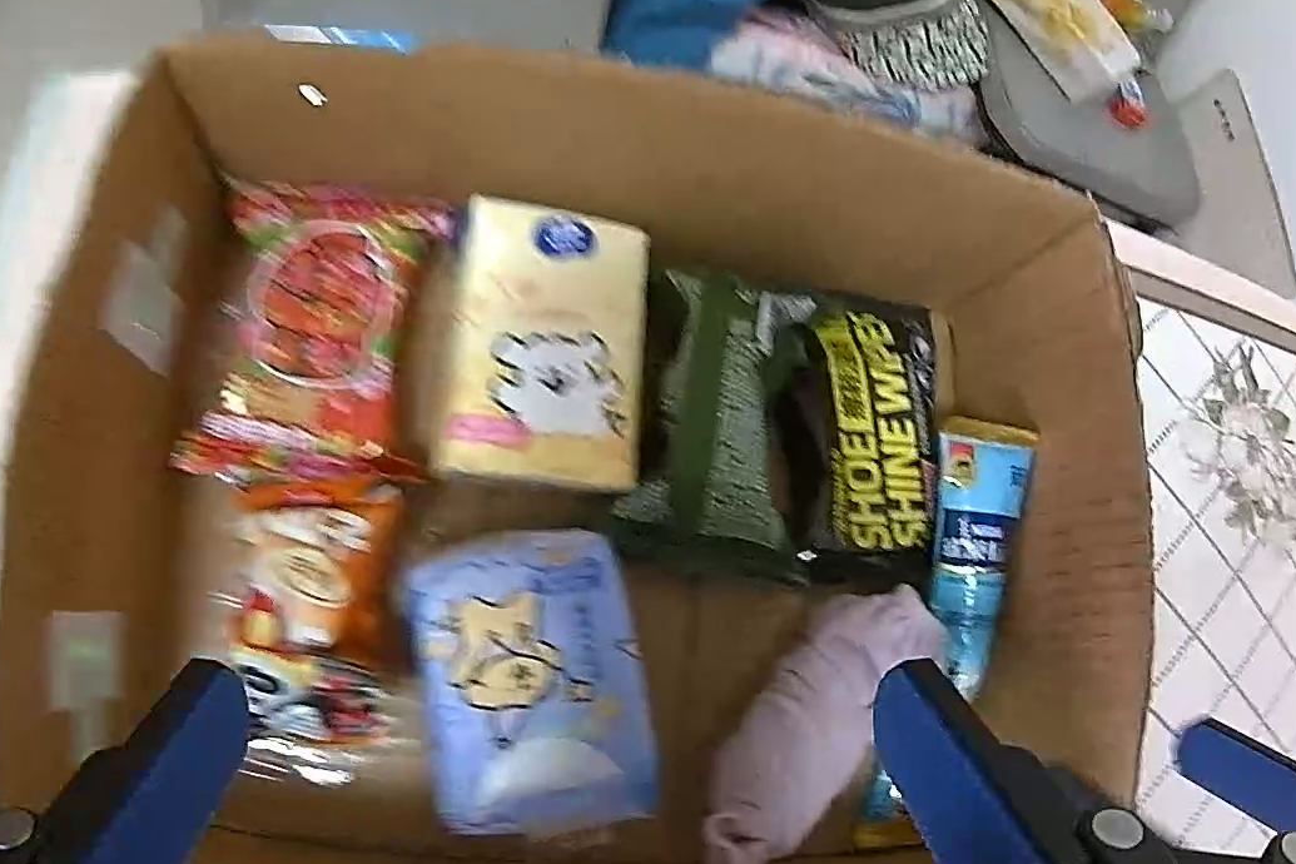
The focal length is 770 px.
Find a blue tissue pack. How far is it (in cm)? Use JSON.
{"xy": [531, 679], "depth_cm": 22.7}
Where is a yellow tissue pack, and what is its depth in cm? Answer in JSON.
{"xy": [539, 338], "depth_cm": 23.1}
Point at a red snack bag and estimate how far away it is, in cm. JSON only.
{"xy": [321, 328], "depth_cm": 23.8}
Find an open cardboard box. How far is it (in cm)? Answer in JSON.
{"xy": [74, 391], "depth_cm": 17.8}
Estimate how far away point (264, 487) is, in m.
0.224
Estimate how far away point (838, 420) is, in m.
0.267
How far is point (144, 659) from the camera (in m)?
0.225
